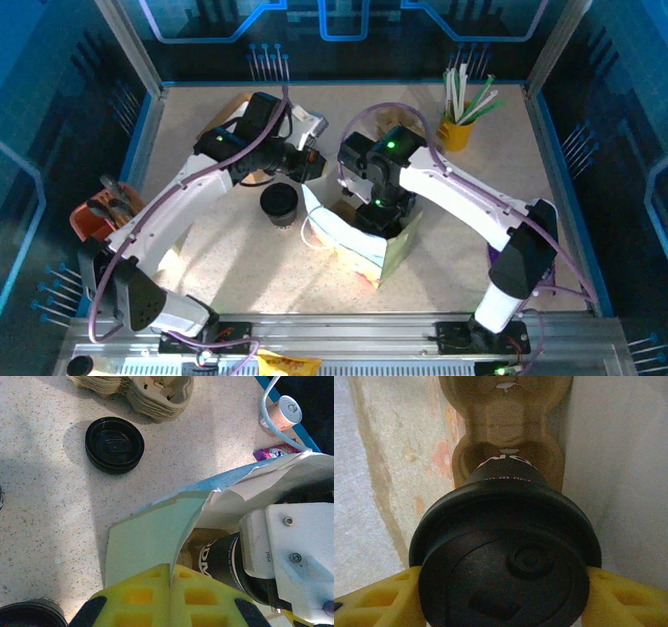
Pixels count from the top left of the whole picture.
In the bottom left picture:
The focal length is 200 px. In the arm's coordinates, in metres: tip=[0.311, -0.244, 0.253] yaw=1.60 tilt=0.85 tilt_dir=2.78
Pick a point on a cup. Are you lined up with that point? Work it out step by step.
Cup: at (222, 561)
Where the gripper would land if it went straight down: (111, 566)
Offset right in the image ≈ 0.112 m
Offset up in the image ≈ 0.007 m
Image right, in the arm's axes = (cos(yaw), sin(yaw)) = (cos(1.60), sin(1.60)) = (-0.029, 1.000)
Image up, in the arm's axes = (-sin(yaw), cos(yaw)) = (-1.000, -0.029)
Move = offset right · image right + offset up · image up = 0.112 · (-0.029, 1.000) + 0.007 · (-1.000, -0.029) = (-0.010, 0.112) m
New position = tip + move = (0.311, -0.244) + (-0.010, 0.112) = (0.301, -0.132) m
Length of the move = √((-0.010)² + 0.112²) = 0.112 m
Lined up (within 0.02 m)? 0.112 ≥ 0.02, so no
